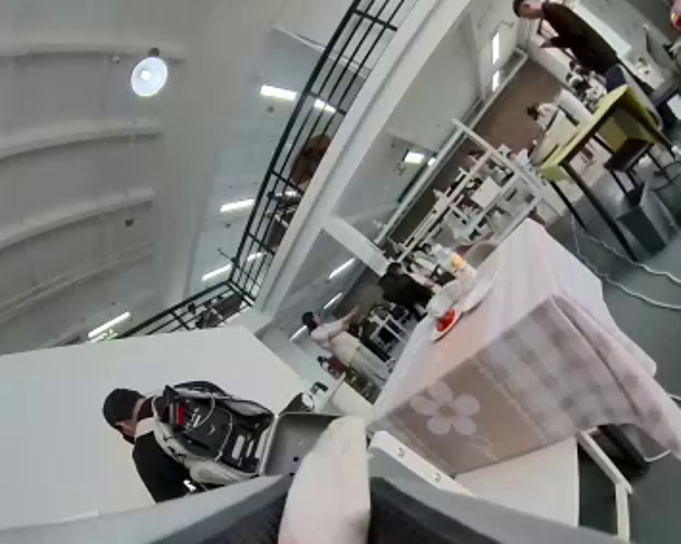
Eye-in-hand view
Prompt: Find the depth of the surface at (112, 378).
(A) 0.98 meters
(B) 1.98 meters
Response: (B)

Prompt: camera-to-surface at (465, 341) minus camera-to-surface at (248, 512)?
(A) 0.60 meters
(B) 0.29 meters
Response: (A)

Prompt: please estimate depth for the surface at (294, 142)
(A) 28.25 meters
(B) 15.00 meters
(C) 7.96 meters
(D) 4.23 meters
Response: (D)

